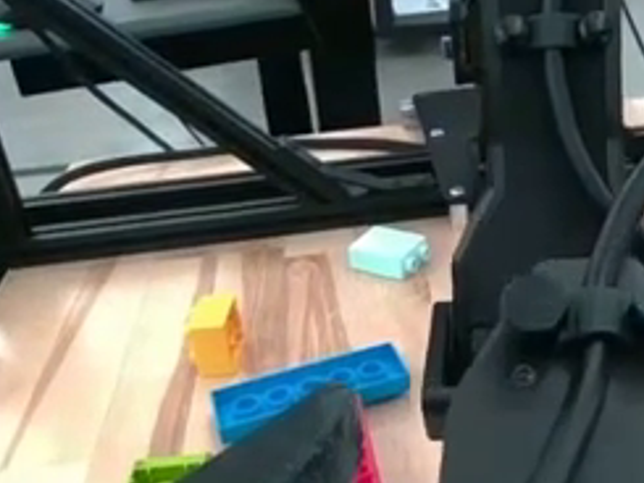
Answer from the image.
(1) How far away does the point at (x=598, y=405) sit from the point where this was shot?
A: 24.5 cm
B: 14.7 cm
C: 8.8 cm
Solution: B
(2) Tell which is farther away: the point at (x=138, y=384) or the point at (x=592, y=213).
A: the point at (x=592, y=213)
B: the point at (x=138, y=384)
Solution: B
(3) Depth to the point at (x=248, y=423), please.
A: 41.3 cm
B: 80.9 cm
C: 21.1 cm
D: 158.6 cm
Solution: A
